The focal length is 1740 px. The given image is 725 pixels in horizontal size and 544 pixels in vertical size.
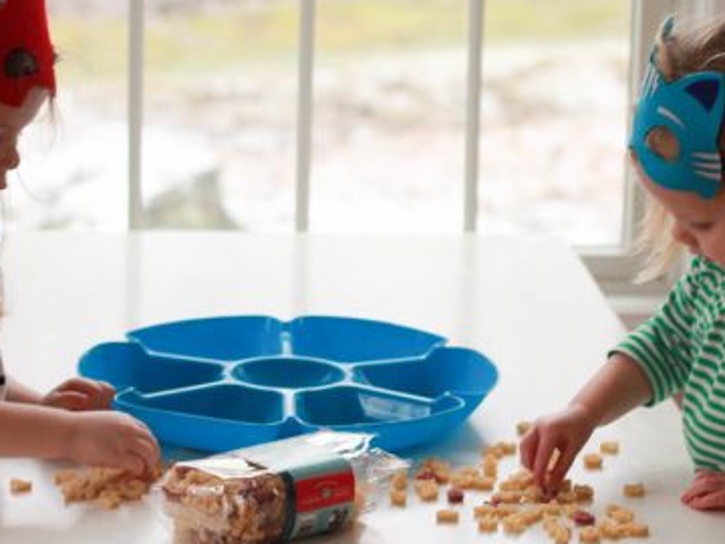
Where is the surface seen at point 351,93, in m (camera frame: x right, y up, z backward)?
(-0.02, 0.33, -3.24)

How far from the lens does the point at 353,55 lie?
319 cm

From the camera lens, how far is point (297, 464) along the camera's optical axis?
1377 millimetres

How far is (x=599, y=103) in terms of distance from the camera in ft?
10.6

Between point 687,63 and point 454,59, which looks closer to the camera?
point 687,63

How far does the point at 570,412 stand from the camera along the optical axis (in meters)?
1.59

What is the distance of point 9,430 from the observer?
1.50 meters

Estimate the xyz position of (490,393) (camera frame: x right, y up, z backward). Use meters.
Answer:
(0.13, -0.13, -1.80)

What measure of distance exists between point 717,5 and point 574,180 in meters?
0.47

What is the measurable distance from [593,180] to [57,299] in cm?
139

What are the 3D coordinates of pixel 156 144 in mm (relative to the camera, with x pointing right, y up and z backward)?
(-378, 234, -3191)

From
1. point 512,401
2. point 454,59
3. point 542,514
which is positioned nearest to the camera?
point 542,514

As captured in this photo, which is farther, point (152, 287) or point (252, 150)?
point (252, 150)

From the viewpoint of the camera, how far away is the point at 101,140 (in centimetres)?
317

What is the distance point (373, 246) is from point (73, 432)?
1.10 metres

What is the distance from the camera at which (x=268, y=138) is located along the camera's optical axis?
127 inches

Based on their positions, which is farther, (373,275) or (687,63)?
(373,275)

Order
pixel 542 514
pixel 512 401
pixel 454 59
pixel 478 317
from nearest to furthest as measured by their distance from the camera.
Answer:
pixel 542 514 → pixel 512 401 → pixel 478 317 → pixel 454 59

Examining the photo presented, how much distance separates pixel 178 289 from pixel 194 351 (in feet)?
1.09

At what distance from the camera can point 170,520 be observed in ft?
4.55

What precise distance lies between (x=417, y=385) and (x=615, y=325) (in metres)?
0.41

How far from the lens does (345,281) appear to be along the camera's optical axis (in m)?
2.33

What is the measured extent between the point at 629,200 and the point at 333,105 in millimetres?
578
